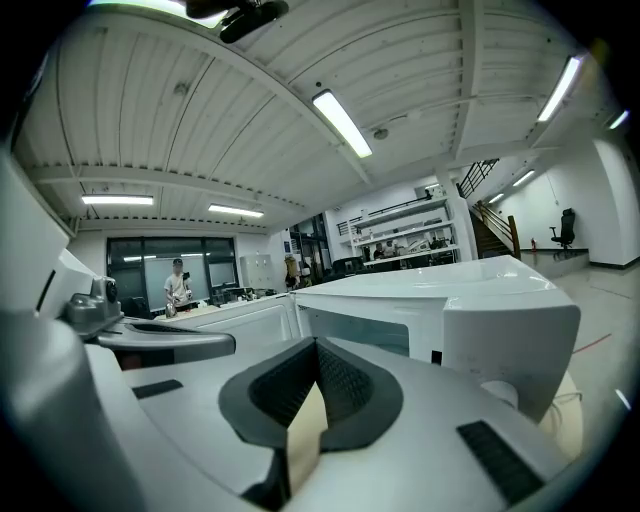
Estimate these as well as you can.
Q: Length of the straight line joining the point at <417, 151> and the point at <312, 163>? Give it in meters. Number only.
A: 2.03
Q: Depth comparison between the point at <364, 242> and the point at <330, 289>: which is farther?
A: point at <364, 242>
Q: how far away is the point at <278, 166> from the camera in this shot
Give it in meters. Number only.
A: 2.27
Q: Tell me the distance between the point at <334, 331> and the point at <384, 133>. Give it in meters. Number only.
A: 2.21
